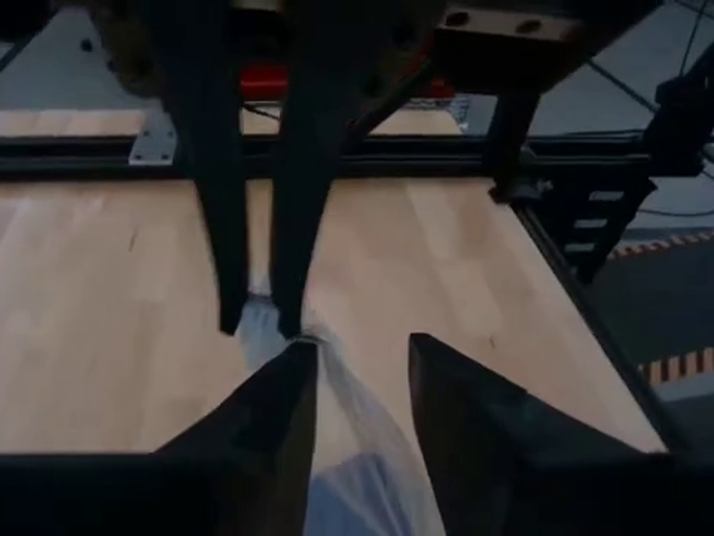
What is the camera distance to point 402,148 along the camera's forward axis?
2.036 ft

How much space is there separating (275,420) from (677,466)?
0.04 m

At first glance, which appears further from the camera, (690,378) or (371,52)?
(690,378)

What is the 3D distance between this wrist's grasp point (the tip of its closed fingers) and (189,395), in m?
0.28

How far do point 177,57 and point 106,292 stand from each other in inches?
14.93

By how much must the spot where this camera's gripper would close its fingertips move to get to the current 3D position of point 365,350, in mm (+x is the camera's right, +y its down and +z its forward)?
(5, 48, 290)

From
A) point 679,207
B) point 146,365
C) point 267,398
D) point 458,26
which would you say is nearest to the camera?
point 267,398

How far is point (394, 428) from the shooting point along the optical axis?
34.8 centimetres

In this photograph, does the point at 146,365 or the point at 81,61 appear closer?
the point at 146,365

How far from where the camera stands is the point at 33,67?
8.344ft

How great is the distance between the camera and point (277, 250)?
0.336 ft

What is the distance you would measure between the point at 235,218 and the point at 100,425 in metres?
0.30

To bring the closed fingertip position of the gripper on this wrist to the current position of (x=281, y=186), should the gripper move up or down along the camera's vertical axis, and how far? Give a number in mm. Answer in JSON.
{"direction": "up", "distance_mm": 37}

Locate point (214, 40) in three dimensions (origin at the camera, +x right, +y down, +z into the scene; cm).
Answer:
(-2.8, -4.5, 9.3)

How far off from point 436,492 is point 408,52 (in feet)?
0.30

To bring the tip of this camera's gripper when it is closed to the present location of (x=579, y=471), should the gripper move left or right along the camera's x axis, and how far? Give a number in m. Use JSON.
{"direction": "right", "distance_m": 0.021}

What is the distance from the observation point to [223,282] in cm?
10.2

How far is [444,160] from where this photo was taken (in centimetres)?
60.8

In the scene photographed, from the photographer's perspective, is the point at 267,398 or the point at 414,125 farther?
the point at 414,125

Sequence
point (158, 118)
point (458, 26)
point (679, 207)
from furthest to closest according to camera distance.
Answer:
point (679, 207) → point (158, 118) → point (458, 26)

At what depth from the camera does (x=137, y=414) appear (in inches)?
13.17

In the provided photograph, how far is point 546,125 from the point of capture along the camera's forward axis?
102.74 inches

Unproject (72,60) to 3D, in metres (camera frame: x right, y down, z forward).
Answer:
(-1.646, -1.201, 2.652)

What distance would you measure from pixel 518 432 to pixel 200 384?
0.33 m

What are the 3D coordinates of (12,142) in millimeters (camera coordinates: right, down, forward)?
(-414, -151, 545)

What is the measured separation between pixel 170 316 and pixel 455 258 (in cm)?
28.3

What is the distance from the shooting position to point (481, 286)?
0.47m
